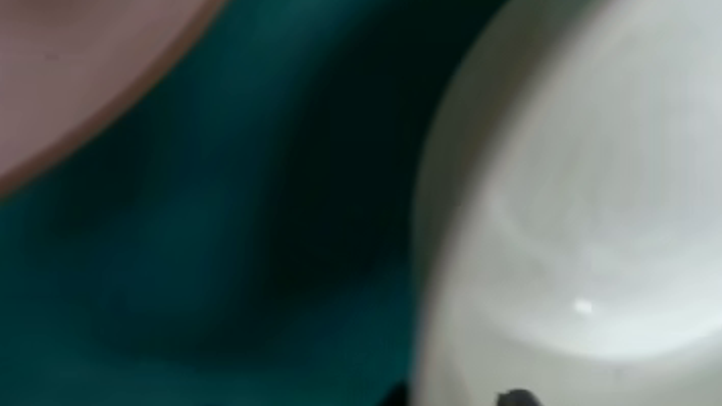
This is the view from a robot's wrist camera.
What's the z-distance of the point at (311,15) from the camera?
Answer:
Approx. 111 mm.
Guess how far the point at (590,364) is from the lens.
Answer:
Approx. 122 mm.
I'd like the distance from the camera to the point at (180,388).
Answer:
Approx. 118 mm.
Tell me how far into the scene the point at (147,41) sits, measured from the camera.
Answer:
Approx. 107 mm.
